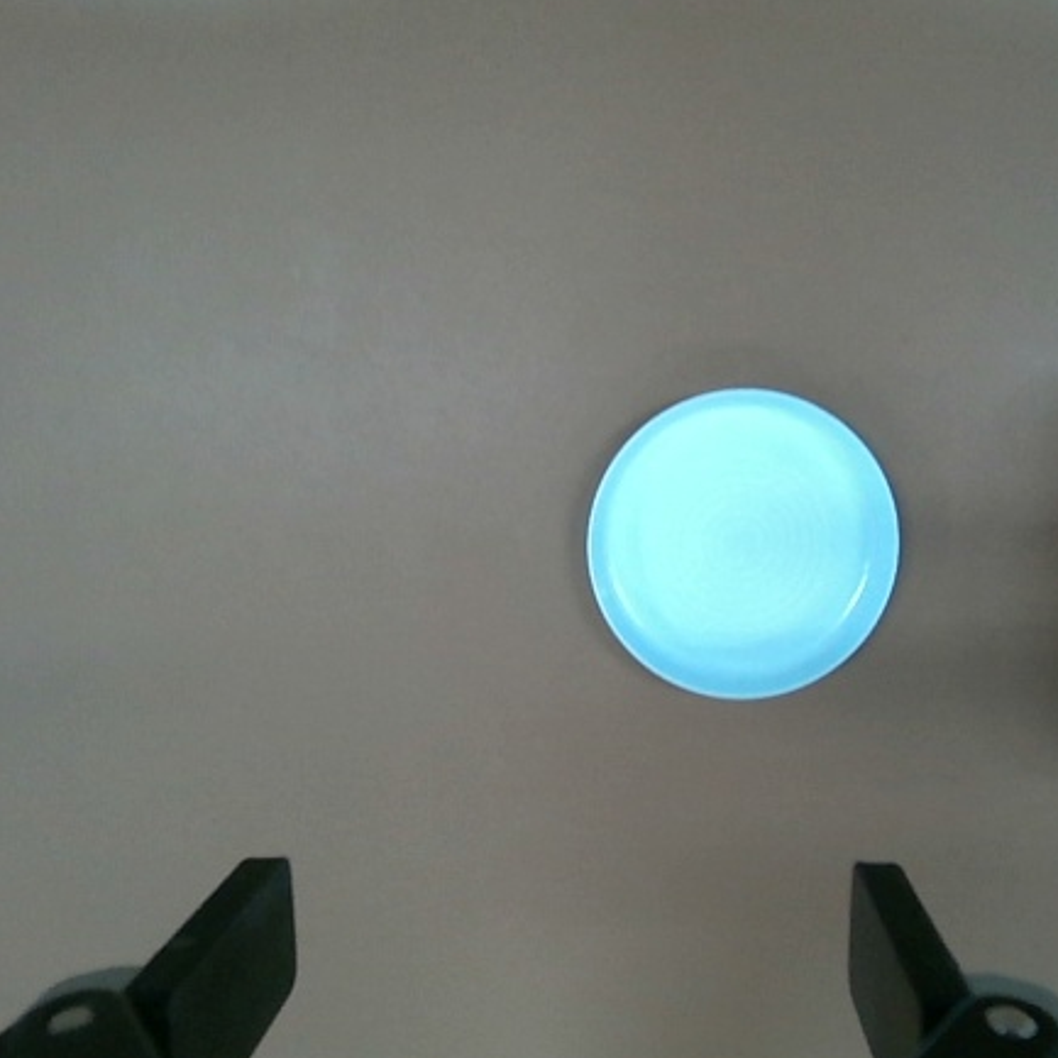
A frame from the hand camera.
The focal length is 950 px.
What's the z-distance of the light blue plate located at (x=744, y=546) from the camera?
approx. 57.9 centimeters
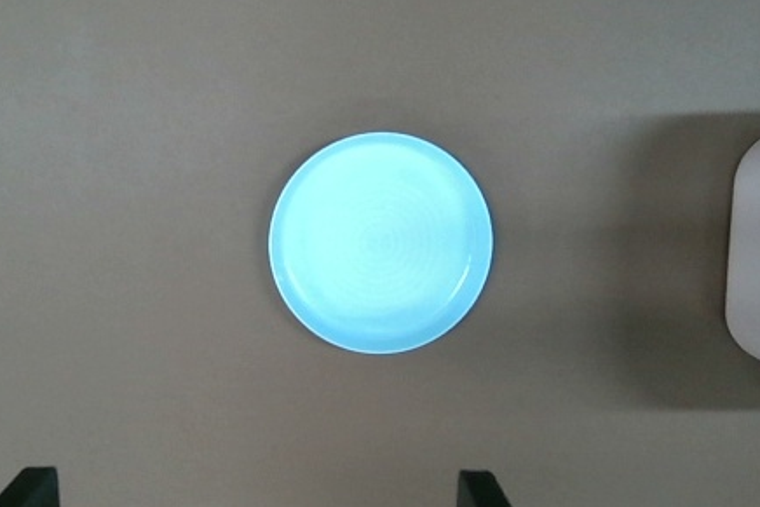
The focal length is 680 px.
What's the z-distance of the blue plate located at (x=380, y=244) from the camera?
approx. 57.6 centimeters
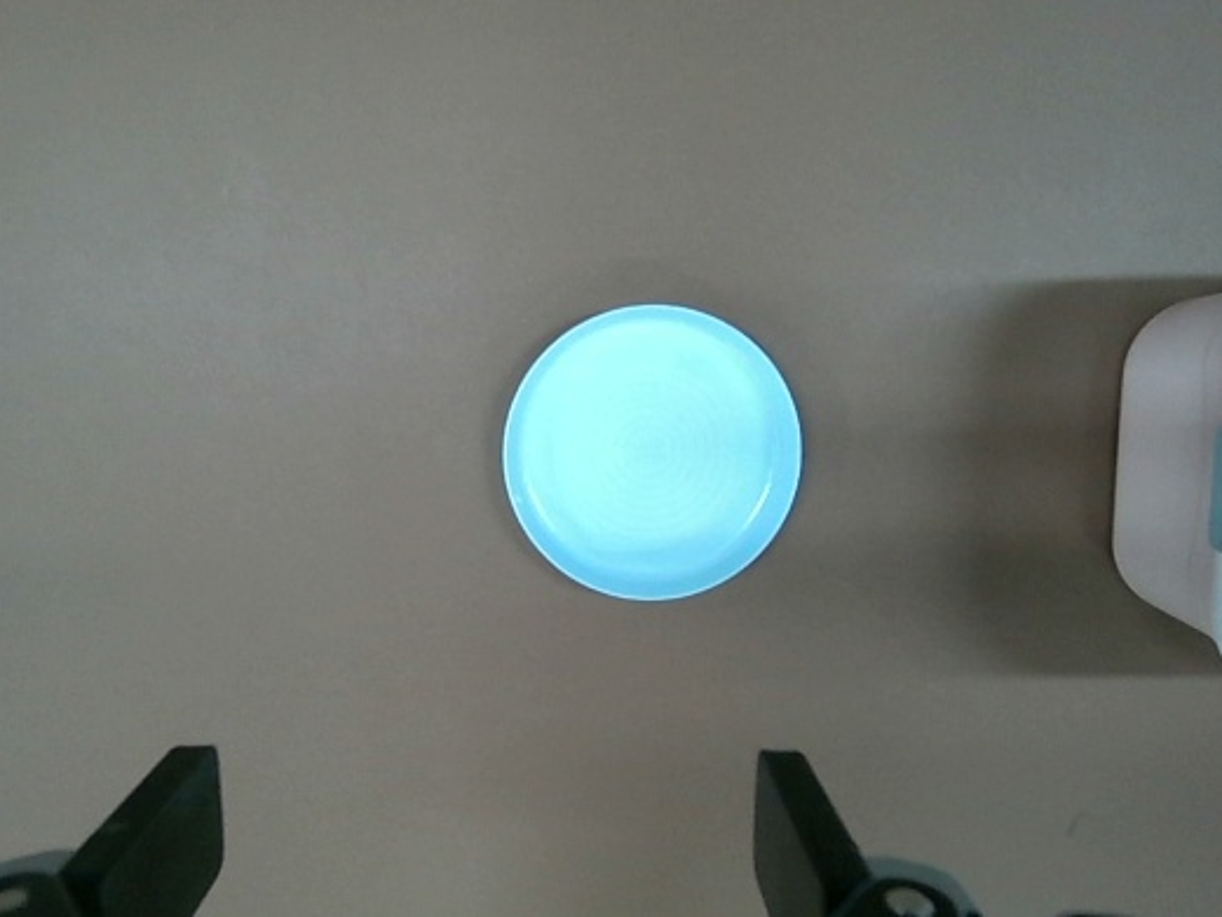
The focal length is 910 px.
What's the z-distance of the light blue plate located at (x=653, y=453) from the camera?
approx. 58.1 centimeters
